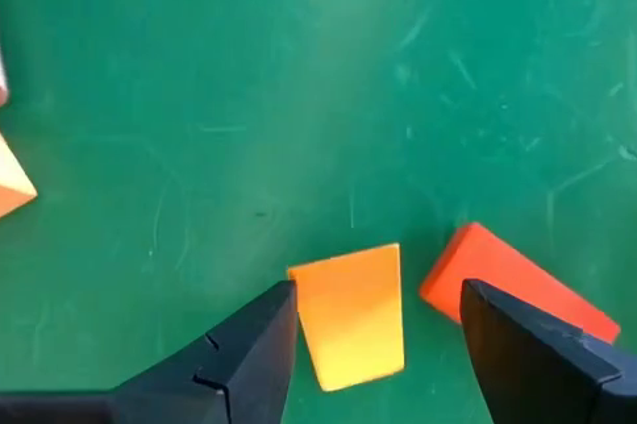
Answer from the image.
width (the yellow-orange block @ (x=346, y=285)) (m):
0.029
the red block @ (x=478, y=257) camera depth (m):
0.131
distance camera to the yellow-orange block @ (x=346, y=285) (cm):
12.0
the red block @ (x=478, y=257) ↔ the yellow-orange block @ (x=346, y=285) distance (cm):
4.2
